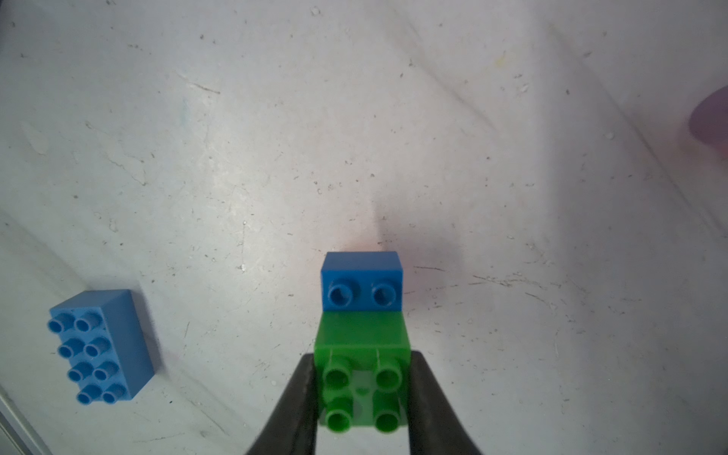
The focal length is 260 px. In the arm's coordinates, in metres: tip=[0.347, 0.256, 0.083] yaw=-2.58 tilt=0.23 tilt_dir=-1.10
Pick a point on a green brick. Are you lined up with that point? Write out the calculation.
Green brick: pixel (363, 354)
Where the gripper would land: (361, 368)
Gap right in the picture ≈ 0.000 m
Gap up in the picture ≈ 0.014 m
Picture right, in the arm's axes = (cos(yaw), sin(yaw)) = (cos(-2.58), sin(-2.58)) = (-0.846, -0.533)
Picture up, in the arm's axes = (-sin(yaw), cos(yaw)) = (0.533, -0.846)
Move = gap right × picture right + gap up × picture up = 0.000 × (-0.846, -0.533) + 0.014 × (0.533, -0.846) = (0.007, -0.012) m
Goal = tip + move = (0.347, 0.256) + (0.007, -0.012) = (0.354, 0.244) m
Distance to move = √(0.007² + (-0.012)²) = 0.014 m
Lined up (within 0.02 m)? 0.014 < 0.02, so yes
